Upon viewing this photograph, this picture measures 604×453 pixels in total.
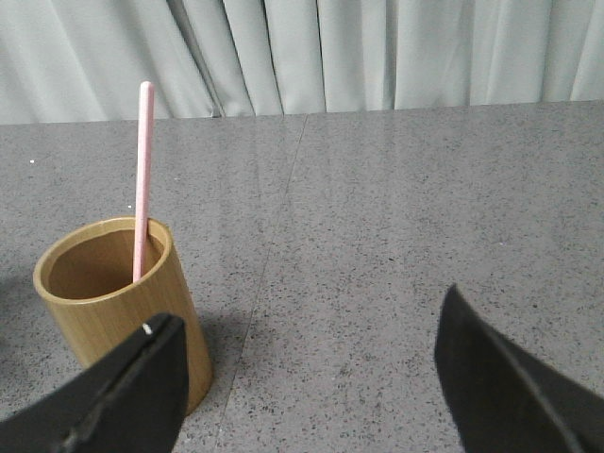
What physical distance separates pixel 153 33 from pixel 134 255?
522mm

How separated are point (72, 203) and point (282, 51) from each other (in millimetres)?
369

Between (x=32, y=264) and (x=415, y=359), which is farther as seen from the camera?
(x=32, y=264)

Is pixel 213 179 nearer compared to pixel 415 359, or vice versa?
pixel 415 359

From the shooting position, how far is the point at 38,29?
74.4 cm

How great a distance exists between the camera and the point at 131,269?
0.337 meters

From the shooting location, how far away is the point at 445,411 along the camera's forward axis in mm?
321

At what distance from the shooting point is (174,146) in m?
0.705

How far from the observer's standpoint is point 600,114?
2.142 ft

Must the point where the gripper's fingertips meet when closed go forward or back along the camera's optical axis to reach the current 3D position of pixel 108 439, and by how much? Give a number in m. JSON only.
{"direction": "back", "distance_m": 0.041}

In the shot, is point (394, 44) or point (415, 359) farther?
point (394, 44)

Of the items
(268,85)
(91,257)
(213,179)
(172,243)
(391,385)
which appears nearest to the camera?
(172,243)

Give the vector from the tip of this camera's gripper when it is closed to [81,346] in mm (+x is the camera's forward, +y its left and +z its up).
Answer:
(163, 132, -46)

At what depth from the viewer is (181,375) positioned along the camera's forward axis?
111 mm

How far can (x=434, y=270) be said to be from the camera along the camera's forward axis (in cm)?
43.4

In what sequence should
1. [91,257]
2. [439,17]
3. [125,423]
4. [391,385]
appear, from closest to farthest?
[125,423]
[91,257]
[391,385]
[439,17]

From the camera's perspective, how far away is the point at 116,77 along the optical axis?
76.7cm

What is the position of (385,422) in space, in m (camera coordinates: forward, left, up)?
(0.318, -0.059, -0.140)

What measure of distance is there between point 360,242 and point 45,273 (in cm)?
29.2

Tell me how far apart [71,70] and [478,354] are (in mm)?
842

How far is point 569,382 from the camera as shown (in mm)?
78

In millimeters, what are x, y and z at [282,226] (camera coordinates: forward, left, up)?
(513, 18, -13)

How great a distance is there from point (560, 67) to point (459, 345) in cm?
71.4

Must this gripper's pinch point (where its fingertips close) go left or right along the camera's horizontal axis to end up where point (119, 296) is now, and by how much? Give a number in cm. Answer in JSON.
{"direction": "left", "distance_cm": 10.2}

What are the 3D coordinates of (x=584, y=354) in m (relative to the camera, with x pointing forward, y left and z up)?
(0.346, -0.211, -0.102)

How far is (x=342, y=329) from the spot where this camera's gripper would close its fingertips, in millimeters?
280

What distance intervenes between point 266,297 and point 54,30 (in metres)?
0.602
